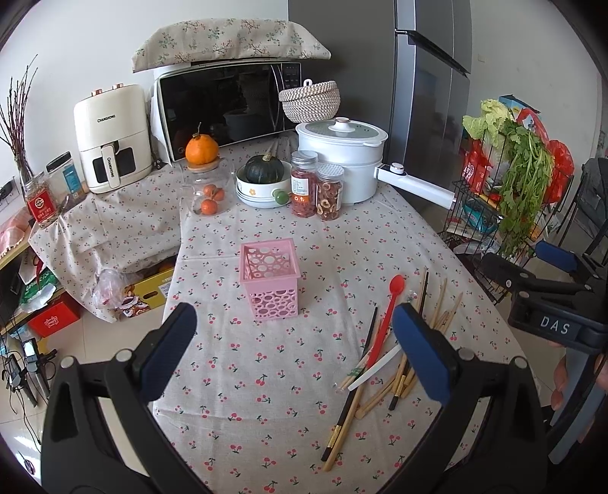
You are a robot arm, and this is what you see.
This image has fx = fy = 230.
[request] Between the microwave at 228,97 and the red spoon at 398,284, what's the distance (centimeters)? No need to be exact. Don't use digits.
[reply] Sixty-three centimetres.
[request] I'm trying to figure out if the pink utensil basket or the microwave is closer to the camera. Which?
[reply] The pink utensil basket.
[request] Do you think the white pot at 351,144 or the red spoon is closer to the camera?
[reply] The red spoon.
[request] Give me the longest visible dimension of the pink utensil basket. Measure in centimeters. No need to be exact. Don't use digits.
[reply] Twelve centimetres.
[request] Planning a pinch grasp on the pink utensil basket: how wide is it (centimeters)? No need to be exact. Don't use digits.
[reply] Seven centimetres.
